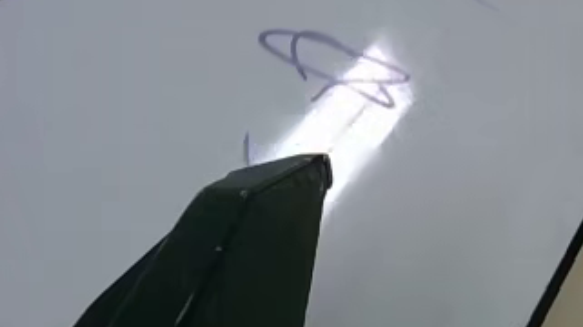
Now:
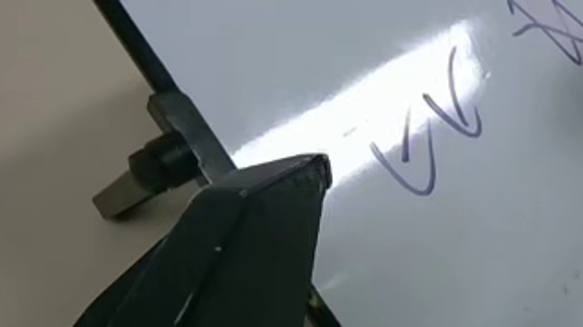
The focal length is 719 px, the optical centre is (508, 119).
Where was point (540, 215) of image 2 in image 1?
[385, 281]
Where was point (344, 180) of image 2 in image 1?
hidden
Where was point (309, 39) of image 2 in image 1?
[76, 183]
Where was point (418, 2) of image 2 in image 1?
[195, 102]
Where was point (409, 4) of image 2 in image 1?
[185, 108]
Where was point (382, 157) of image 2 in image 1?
hidden
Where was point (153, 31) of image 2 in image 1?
out of view
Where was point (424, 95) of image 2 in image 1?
hidden
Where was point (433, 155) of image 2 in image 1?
hidden
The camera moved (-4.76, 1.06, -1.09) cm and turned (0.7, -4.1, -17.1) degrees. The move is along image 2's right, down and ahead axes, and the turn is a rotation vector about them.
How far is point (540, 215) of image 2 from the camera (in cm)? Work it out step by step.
Match in image 1: (385, 281)
Lens distortion: small
With the camera's turn undone = (385, 281) rotated by (-0.7, 4.1, 17.1) degrees = (394, 253)
Parallax in x = 394 − 540 = -146 px
Pixels from centre = 394 − 508 = -114 px
Depth = (focal length × move right − pixels from centre × move ahead) / parallax = (719 × (-4.76) − (-114) × (-1.09)) / (-146) = (-3422.44 − 124.26) / (-146) = -3546.7 / (-146) = 24.3 cm
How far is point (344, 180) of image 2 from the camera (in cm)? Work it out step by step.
Match in image 1: hidden, so can't triangulate
Depth ≈ 21.1 cm
